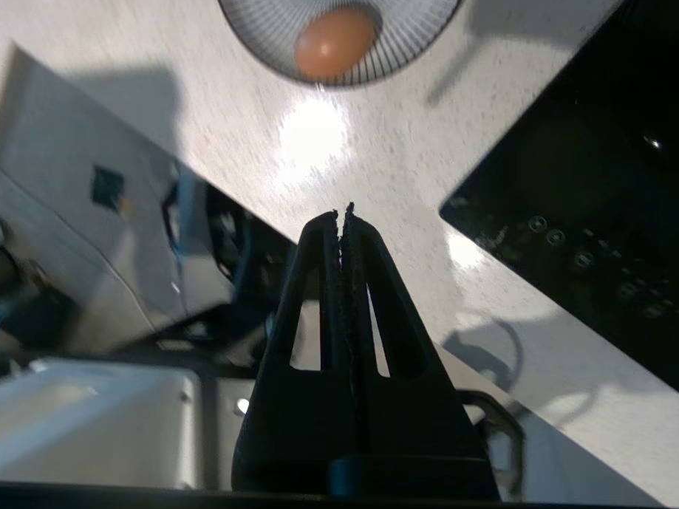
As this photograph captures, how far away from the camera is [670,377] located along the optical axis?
43.7 cm

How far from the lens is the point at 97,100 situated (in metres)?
0.425

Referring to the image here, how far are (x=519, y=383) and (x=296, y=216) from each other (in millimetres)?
266

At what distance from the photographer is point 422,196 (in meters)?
0.417

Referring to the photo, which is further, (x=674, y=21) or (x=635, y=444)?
(x=635, y=444)

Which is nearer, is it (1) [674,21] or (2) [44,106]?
(1) [674,21]

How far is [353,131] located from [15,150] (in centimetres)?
35.0

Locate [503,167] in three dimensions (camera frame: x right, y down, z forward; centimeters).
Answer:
(13.0, -7.0, 39.3)

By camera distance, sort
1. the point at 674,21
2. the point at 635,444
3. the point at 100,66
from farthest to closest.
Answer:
the point at 635,444, the point at 100,66, the point at 674,21

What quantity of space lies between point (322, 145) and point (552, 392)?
1.036ft

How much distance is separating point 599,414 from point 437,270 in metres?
0.209

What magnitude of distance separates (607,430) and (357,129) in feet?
1.204

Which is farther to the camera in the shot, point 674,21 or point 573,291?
point 573,291

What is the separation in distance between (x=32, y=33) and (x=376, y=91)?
0.320 meters

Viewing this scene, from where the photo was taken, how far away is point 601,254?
1.337 feet

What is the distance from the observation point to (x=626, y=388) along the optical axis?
1.487 feet

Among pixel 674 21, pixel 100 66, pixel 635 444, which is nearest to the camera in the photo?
pixel 674 21

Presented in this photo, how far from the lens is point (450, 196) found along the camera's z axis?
41.2cm

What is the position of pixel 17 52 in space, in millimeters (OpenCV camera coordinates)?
(-303, -190, 416)

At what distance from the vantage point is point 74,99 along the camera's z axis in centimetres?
42.7

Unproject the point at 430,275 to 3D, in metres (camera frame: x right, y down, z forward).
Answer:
(0.081, 0.018, 0.444)

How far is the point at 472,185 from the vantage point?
0.403 meters

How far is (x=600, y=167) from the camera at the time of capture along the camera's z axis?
0.383m
